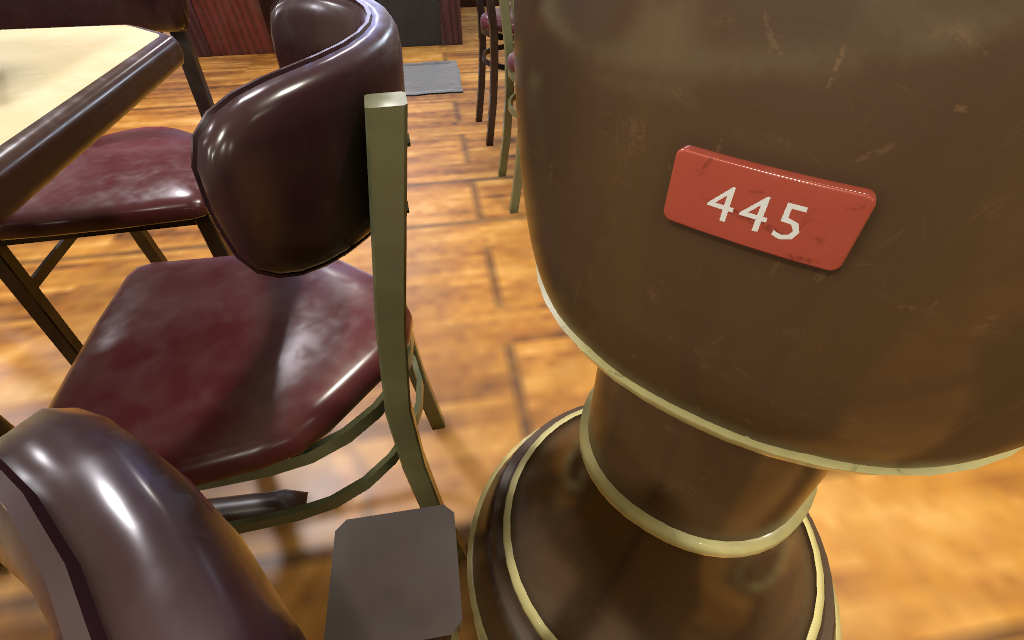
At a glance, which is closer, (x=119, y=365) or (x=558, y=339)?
(x=119, y=365)

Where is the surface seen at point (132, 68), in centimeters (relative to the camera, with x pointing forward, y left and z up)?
(51.4, 40.0, 26.5)

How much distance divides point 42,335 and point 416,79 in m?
2.19

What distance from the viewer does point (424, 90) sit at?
8.737ft

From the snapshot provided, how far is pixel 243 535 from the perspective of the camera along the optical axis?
893mm

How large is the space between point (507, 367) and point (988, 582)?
95.5 cm

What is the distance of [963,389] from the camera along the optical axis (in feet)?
0.58

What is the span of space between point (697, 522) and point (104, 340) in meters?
0.70

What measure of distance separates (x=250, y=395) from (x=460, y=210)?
130.2 cm

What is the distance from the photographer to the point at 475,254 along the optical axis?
1.54 metres

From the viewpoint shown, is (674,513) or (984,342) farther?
(674,513)

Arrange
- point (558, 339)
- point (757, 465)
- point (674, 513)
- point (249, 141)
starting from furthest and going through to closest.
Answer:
point (558, 339), point (674, 513), point (757, 465), point (249, 141)

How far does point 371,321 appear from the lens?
61.9cm

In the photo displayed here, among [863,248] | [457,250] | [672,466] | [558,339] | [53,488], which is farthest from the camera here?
[457,250]

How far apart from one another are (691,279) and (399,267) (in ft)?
0.93

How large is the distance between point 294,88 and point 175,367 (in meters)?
0.41

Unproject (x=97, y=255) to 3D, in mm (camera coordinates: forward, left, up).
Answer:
(1545, 1314, 204)

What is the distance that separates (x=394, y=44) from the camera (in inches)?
15.83

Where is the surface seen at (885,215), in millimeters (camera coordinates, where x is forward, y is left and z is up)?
(145, -111, 31)

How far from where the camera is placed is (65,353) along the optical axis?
1.02m

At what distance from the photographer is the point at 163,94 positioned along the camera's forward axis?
265.5 cm

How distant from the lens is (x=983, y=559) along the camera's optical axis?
2.806 ft

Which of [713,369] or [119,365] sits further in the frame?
[119,365]
